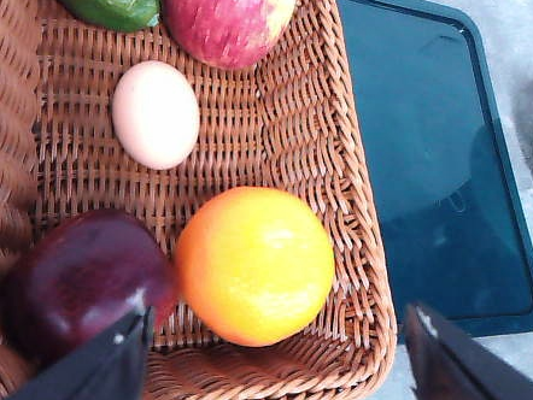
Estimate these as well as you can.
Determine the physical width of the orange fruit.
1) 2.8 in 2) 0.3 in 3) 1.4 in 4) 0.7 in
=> 1)
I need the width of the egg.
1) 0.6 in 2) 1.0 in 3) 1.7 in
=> 3)
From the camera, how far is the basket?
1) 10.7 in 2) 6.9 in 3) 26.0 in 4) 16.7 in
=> 1)
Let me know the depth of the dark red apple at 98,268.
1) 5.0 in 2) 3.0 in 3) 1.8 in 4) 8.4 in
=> 4)
